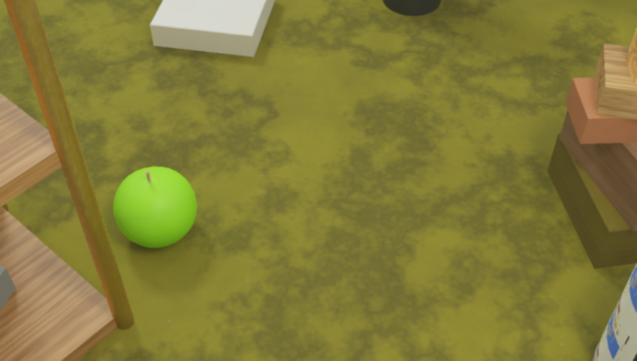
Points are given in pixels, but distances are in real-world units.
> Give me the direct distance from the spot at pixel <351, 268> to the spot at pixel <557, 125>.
approximately 23.7 centimetres
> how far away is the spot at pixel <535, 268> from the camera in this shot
approximately 59.1 centimetres
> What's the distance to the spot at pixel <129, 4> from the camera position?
approximately 81.8 centimetres
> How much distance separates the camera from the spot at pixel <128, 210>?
approximately 57.0 centimetres
